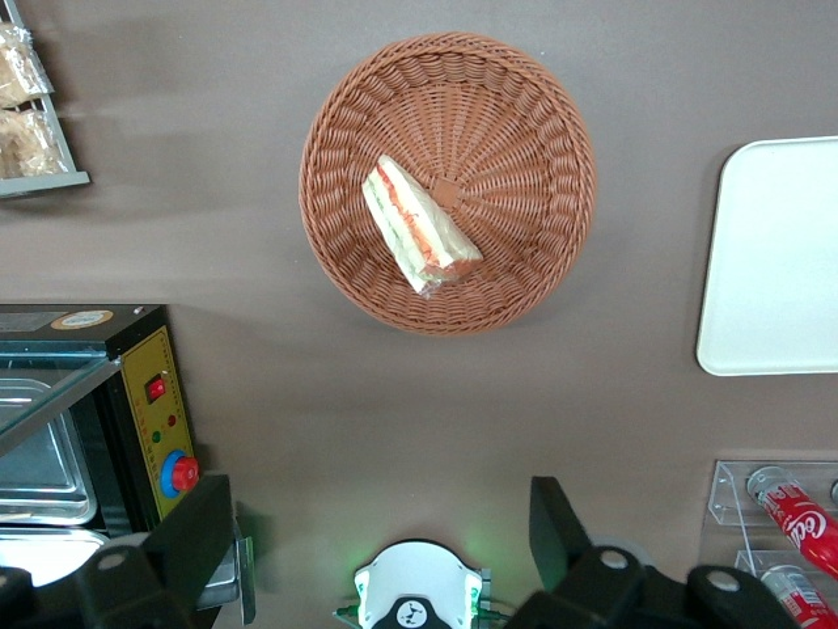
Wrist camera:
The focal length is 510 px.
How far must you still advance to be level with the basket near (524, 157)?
39.4 cm.
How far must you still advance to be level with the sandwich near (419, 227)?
33.0 cm.
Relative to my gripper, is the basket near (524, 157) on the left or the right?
Right.
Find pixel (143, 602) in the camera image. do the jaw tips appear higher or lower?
Higher.
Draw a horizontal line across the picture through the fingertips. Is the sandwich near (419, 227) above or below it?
Above.
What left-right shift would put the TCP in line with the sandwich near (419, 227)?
1.1 cm right.
